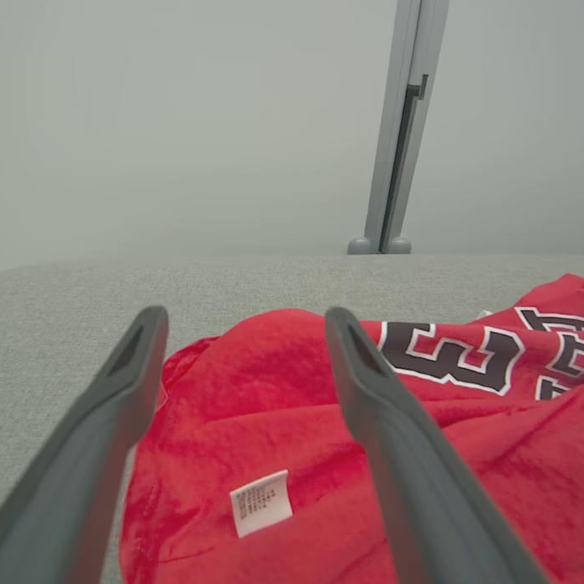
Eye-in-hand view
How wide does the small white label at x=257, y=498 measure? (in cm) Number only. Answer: 2.5
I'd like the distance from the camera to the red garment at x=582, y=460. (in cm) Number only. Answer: 17.8
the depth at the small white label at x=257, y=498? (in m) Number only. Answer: 0.184
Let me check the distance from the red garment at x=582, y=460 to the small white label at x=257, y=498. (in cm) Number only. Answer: 14.6
